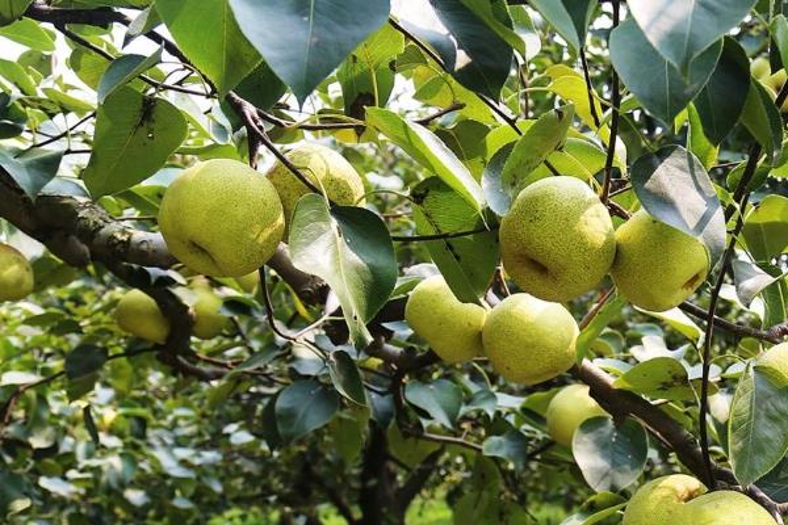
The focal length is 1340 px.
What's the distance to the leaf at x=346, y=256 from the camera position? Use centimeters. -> Approximately 85.7 centimeters.
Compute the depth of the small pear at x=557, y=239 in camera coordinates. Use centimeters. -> Approximately 90.1 centimeters.
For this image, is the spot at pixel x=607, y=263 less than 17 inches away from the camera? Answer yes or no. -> No.
